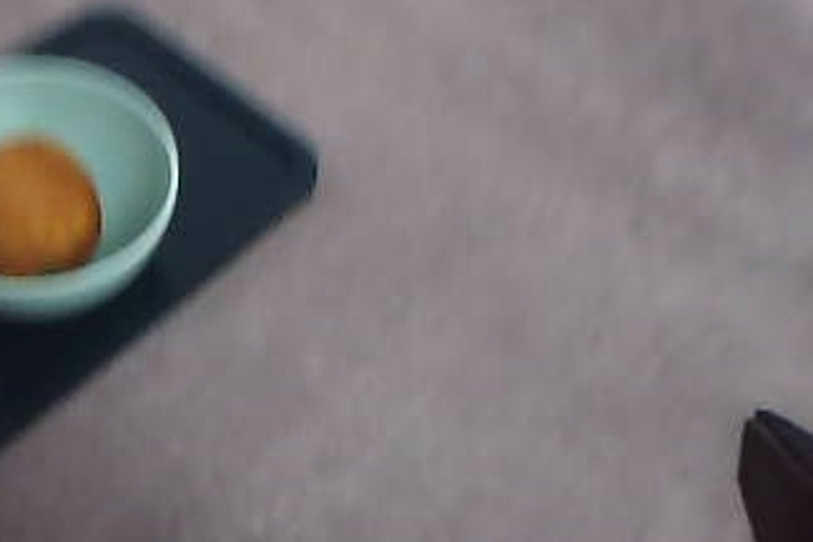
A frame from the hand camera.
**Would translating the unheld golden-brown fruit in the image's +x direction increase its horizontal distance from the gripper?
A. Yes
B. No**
B.

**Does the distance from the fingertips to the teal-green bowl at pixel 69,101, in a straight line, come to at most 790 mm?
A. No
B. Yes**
B.

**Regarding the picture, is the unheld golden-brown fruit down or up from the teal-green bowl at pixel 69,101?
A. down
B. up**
A.

